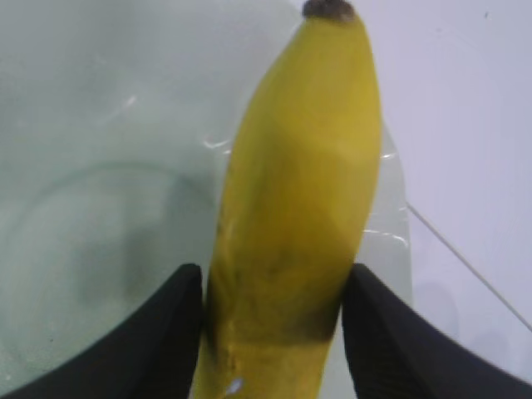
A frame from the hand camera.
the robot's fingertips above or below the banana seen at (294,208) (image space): Below.
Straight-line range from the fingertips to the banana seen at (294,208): 0.039m.
